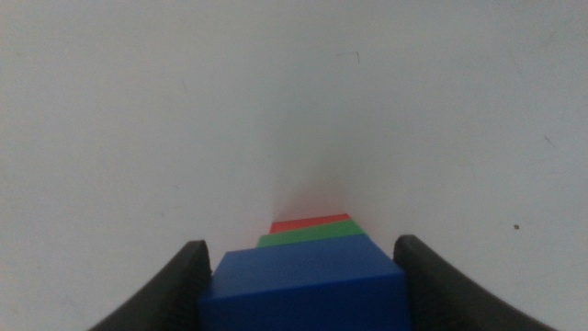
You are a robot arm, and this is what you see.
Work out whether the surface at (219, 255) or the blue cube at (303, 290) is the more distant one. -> surface at (219, 255)
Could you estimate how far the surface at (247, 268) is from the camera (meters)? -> 0.132
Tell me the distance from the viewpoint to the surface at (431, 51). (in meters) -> 0.275
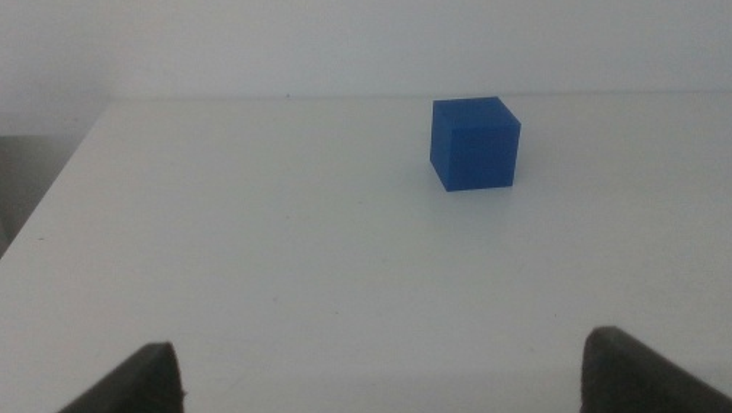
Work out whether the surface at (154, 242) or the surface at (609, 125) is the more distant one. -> surface at (609, 125)
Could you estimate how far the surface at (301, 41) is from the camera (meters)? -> 0.602
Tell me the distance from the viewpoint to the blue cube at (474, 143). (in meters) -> 0.463
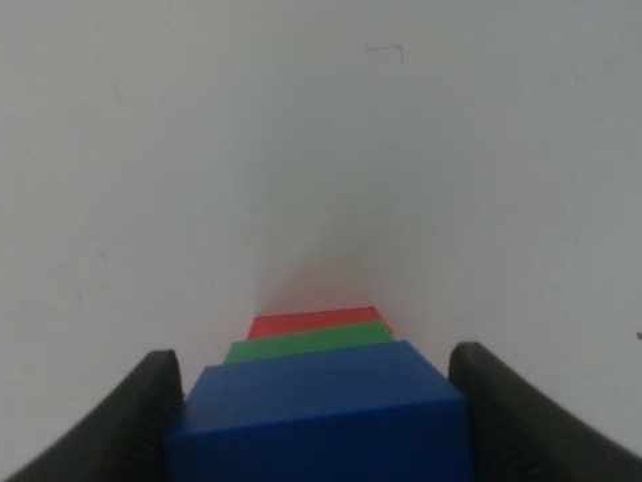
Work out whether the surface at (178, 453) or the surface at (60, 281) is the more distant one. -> surface at (60, 281)
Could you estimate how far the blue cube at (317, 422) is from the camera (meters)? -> 0.109
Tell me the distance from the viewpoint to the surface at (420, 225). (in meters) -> 0.251
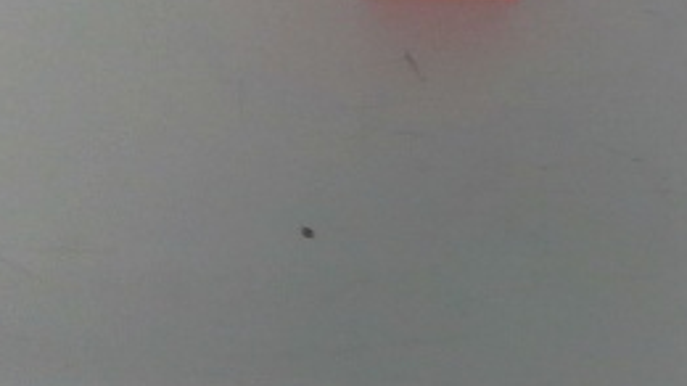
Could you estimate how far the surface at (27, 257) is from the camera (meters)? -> 0.378
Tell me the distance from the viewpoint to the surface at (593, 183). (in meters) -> 0.343
